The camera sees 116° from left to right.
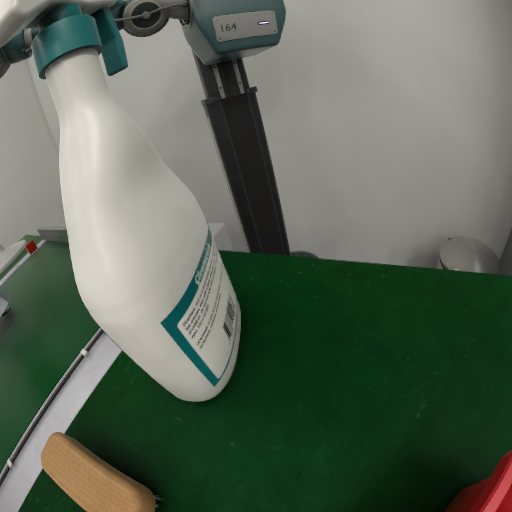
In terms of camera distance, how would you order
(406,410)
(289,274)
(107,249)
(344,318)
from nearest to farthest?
(107,249) < (406,410) < (344,318) < (289,274)

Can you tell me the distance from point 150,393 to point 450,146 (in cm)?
102.4

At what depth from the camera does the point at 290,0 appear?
20.83 inches

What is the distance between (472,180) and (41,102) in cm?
274.2

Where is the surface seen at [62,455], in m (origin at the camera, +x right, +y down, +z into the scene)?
(-0.126, 0.130, 0.093)

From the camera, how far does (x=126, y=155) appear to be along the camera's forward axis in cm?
9.1

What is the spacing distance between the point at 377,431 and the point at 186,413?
125mm

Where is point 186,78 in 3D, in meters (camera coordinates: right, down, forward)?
(-0.294, -0.750, 0.859)

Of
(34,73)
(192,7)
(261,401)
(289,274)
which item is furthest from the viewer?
(34,73)

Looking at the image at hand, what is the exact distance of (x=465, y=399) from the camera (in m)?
0.103

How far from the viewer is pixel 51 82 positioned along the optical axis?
0.065m

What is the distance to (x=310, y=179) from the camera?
38.46 inches

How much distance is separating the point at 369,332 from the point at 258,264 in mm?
131

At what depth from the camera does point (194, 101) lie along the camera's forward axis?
924mm

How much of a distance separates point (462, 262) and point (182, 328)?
2.808ft

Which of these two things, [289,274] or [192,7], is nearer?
[289,274]

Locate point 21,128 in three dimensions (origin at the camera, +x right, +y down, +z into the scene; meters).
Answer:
(-1.796, -0.977, 1.161)

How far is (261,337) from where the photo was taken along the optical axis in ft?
0.616

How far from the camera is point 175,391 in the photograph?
13.8cm

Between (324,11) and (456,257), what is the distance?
912mm

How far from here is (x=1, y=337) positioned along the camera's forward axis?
257mm

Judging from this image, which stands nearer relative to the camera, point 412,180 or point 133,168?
point 133,168

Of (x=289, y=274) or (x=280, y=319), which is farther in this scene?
(x=289, y=274)
